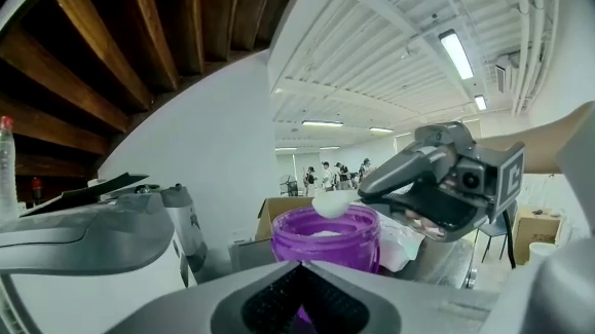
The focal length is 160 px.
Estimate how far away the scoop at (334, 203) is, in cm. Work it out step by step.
True size ≈ 4.5 cm
Opposite edges: (313, 205), (353, 203)
Size in the image = √((353 − 313)² + (205 − 203)²) = 40 px
Distance = focal length × true size ÷ size in the image = 160 × 4.5 ÷ 40 = 18.0 cm
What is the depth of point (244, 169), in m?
1.387
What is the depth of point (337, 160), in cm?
506.5
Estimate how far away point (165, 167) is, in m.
1.054
